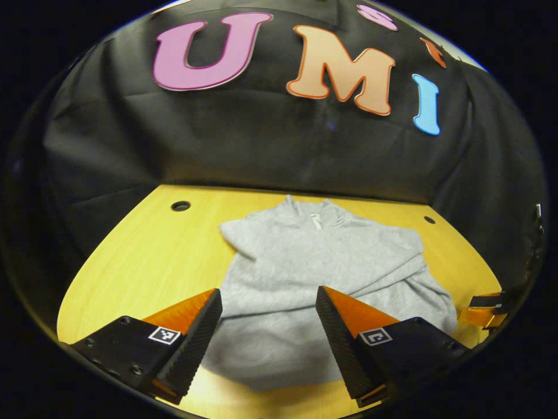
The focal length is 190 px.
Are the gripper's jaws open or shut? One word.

Open

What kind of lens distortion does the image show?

Strong fisheye curvature

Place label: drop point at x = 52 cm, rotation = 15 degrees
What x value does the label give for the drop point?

52 cm

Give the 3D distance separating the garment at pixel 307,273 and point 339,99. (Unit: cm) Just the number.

46.8

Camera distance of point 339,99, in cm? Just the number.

39.0

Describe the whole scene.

A grey long-sleeved garment lies on a light wooden table, with a sleeve laid across its front. Two black and orange gripper fingers reach in from the bottom of the view. Behind the table hangs a dark cloth with large colourful letters on it.

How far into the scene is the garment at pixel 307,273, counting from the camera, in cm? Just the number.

26.8

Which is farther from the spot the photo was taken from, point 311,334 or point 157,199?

point 157,199

